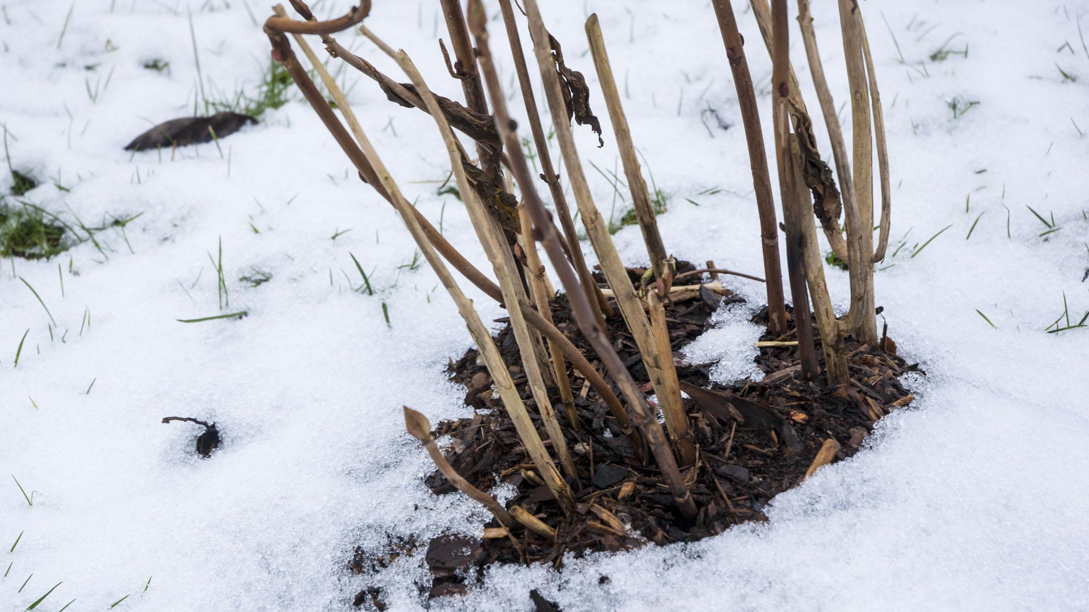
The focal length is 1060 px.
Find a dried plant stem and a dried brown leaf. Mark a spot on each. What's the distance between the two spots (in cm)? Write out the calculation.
Dried plant stem: pixel (558, 255), depth: about 54.9 cm
Dried brown leaf: pixel (575, 91), depth: about 62.5 cm
Difference in the image plane: about 10.5 cm
Depth difference = 62.5 - 54.9 = 7.6 cm
Distance = sqrt(difference in the image plane^2 + depth difference^2) = sqrt(10.5^2 + 7.6^2) = 13.0 cm
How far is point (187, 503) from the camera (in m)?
0.783
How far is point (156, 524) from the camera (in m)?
0.770
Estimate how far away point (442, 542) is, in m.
0.720
